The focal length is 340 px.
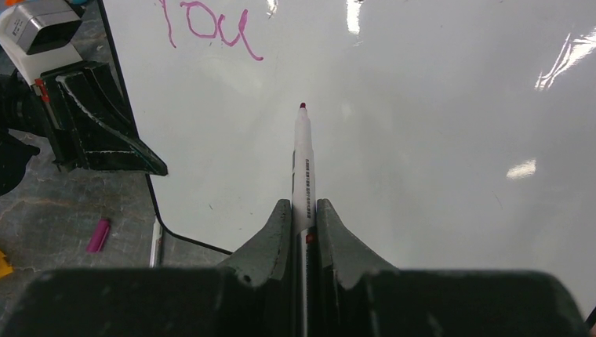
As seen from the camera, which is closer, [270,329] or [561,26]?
[270,329]

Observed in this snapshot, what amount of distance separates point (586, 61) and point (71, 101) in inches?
15.25

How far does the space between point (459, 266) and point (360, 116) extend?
0.149 metres

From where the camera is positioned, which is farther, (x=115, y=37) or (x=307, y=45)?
(x=115, y=37)

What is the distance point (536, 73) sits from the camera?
0.190 metres

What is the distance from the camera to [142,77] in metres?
0.309

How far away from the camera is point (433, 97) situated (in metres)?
0.219

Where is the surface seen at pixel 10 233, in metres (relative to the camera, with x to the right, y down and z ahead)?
(-0.374, 0.085, 0.451)

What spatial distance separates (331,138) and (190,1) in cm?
14.9

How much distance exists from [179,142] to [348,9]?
0.200 meters

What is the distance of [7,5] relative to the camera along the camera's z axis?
575mm

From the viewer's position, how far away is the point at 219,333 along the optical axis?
3.9 centimetres

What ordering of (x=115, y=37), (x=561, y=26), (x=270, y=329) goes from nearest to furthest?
1. (x=270, y=329)
2. (x=561, y=26)
3. (x=115, y=37)

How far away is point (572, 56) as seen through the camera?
180 millimetres

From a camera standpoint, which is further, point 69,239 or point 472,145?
point 69,239

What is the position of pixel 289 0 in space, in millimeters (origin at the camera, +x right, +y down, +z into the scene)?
(-5, -114, 228)

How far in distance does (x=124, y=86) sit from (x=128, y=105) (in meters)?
0.019

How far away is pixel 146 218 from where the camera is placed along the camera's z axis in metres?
0.426

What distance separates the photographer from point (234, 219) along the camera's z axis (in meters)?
0.350

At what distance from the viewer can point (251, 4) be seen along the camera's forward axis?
0.788ft

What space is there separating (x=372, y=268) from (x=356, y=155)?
0.625 ft

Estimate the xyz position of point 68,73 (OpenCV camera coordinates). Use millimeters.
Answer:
(-210, -87, 314)

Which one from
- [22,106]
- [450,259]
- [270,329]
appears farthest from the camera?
[22,106]
